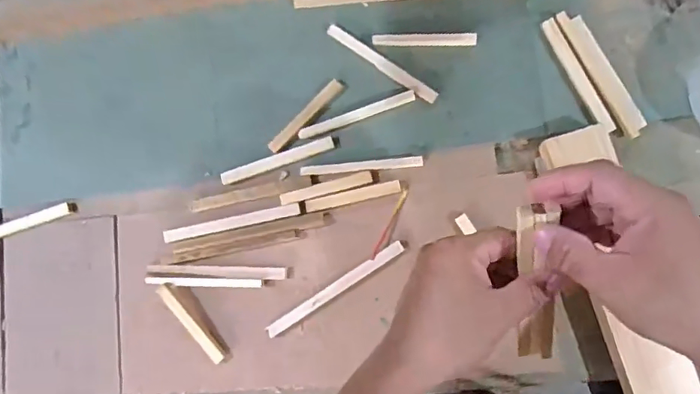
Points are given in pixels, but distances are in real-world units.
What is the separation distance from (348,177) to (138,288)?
0.28m

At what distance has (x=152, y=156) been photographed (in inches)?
24.57

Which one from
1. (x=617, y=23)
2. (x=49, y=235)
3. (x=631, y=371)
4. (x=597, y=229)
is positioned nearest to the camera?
(x=597, y=229)

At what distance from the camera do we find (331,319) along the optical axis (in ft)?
1.87

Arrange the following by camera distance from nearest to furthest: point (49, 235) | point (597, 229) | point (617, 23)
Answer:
point (597, 229), point (617, 23), point (49, 235)

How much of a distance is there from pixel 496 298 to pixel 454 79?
30.1 centimetres

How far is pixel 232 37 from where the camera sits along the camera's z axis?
0.59 meters

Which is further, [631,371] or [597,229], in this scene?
[631,371]

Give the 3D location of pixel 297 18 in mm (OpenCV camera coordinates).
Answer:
(-61, -206, 595)

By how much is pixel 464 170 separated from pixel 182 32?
1.177 feet

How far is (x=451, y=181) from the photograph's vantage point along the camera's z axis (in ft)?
1.85

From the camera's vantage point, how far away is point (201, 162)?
60.8cm

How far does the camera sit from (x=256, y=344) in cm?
57.4

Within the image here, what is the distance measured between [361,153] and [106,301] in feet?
1.13

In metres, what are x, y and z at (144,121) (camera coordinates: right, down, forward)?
(-0.248, -0.091, 0.622)

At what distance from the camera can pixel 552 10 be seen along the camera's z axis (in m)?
0.57

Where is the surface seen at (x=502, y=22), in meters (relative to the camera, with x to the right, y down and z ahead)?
(0.169, -0.193, 0.572)

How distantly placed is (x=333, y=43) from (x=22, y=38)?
15.28 inches

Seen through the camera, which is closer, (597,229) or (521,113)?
(597,229)

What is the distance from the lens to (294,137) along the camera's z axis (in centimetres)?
58.5

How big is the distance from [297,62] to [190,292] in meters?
0.29

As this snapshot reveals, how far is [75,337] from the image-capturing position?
60.8 centimetres
